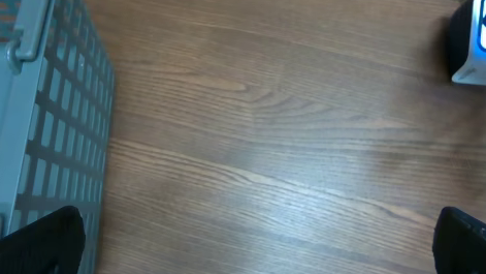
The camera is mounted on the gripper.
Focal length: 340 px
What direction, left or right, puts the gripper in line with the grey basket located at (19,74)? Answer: left
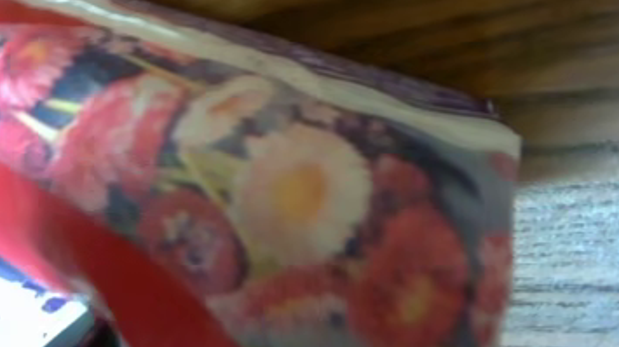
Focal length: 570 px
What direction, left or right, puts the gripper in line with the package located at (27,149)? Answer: left
